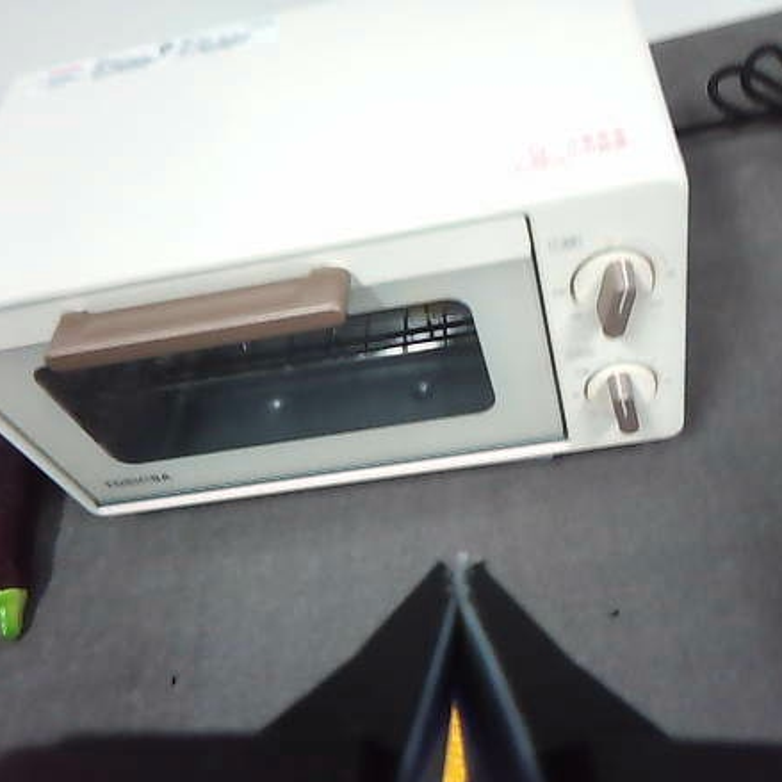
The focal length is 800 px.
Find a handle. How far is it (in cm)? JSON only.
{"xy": [285, 307], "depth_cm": 33.4}
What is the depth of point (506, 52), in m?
0.392
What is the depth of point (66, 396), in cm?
41.8
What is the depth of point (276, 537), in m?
0.496
